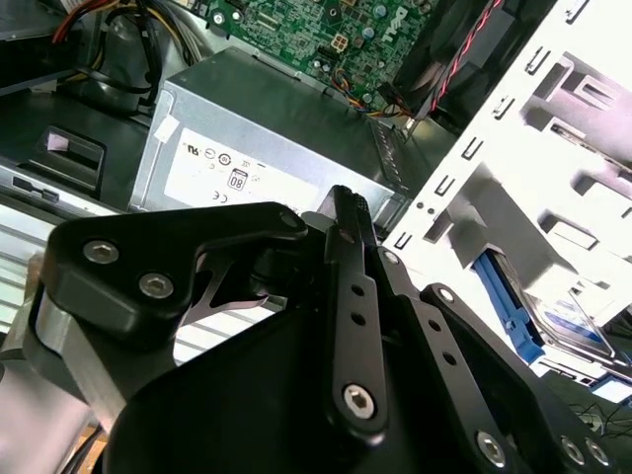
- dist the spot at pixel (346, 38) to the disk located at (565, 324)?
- 287 mm
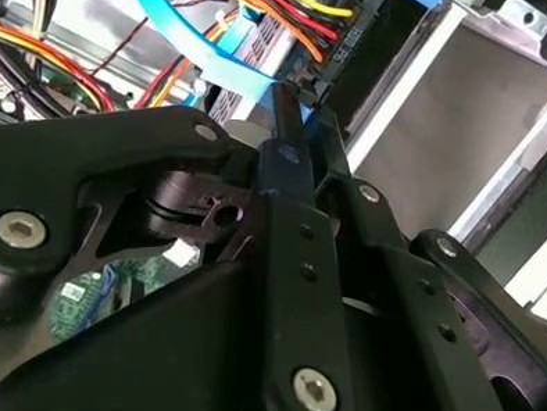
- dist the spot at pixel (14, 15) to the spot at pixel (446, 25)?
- 229 mm
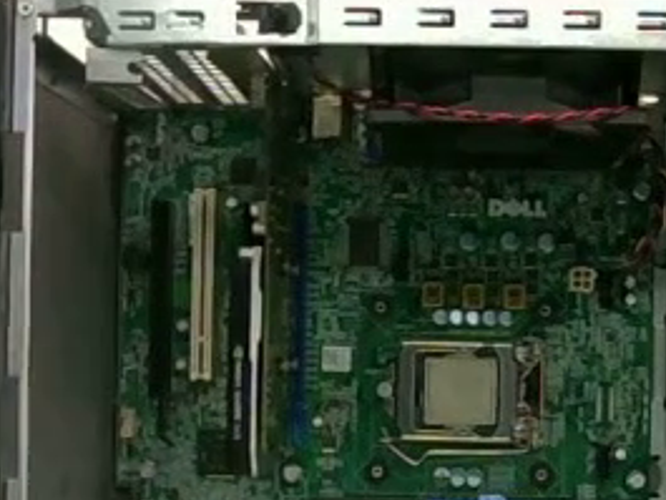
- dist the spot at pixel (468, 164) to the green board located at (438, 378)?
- 97 mm
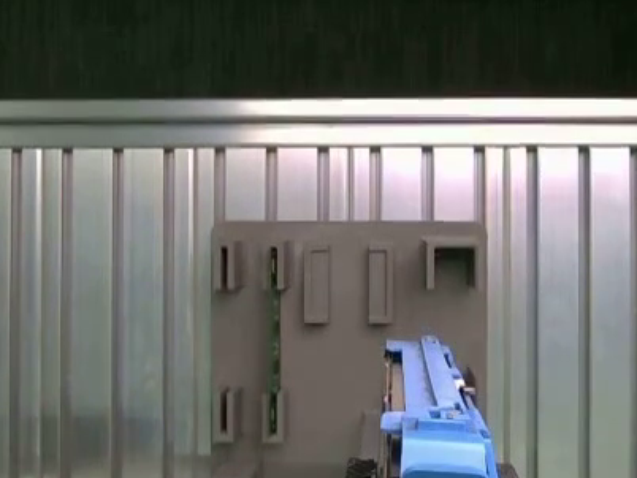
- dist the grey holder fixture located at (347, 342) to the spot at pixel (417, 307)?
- 58 mm
